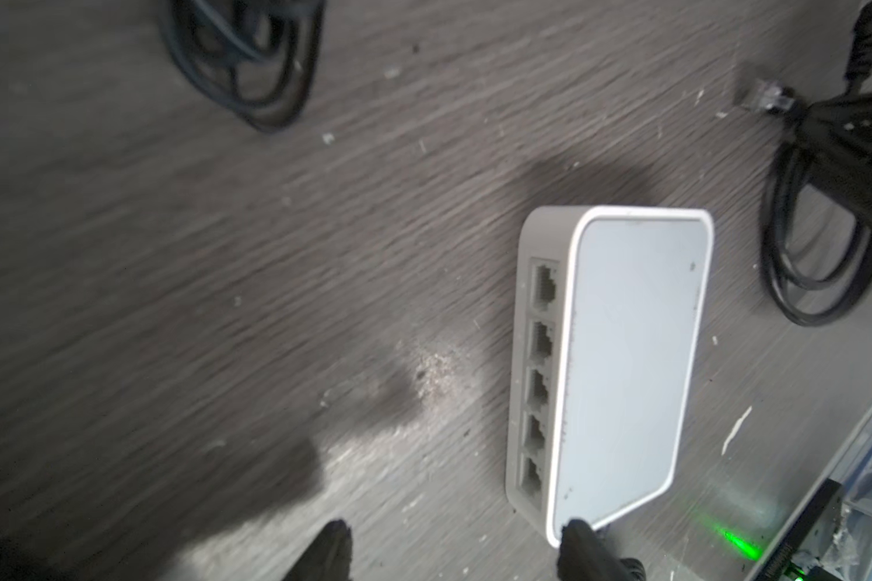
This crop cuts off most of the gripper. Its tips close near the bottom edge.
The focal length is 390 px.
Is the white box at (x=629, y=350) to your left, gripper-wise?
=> no
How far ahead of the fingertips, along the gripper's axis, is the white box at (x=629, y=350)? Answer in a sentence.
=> Only counting the approach direction, the white box at (x=629, y=350) is forward of the fingertip plane by 5 cm.
